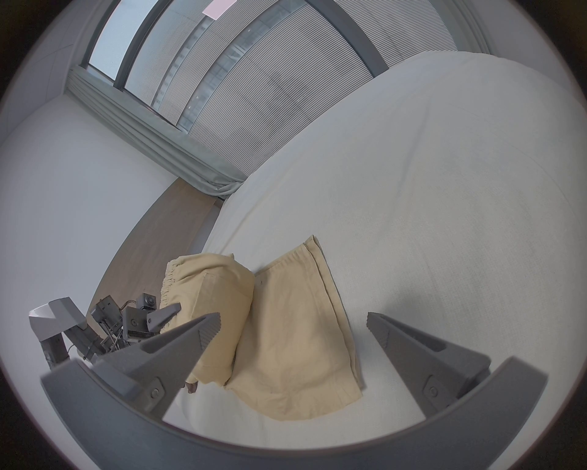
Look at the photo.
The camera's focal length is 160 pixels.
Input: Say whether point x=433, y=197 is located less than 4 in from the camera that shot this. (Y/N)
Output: N
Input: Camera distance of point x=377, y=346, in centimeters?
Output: Estimated at 13.3 cm.
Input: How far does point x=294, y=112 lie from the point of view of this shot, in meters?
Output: Depth: 0.978 m.
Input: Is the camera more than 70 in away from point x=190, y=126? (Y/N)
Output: N
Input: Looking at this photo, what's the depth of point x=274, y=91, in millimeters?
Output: About 861 mm.
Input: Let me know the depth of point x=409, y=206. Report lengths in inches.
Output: Estimated at 7.3 in.
